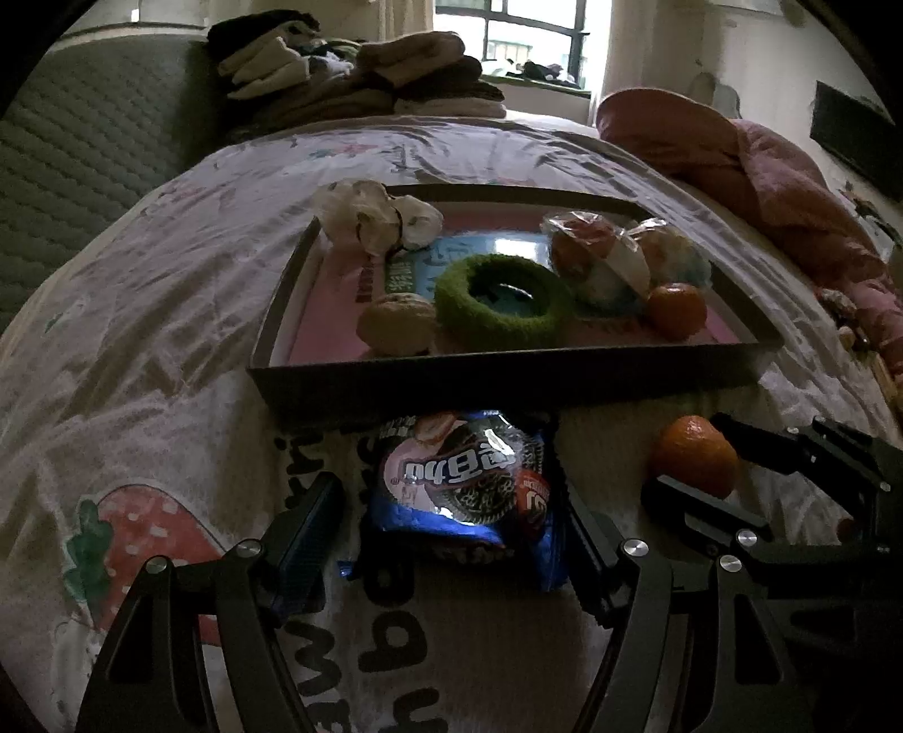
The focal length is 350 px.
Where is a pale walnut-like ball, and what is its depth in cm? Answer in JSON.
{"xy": [396, 324], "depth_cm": 14.5}
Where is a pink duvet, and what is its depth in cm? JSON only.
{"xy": [669, 131], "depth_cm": 53.6}
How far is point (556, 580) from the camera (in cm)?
8.9
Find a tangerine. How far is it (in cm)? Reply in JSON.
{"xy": [691, 451], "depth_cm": 10.9}
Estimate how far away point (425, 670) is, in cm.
8.1
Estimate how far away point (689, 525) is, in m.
0.091
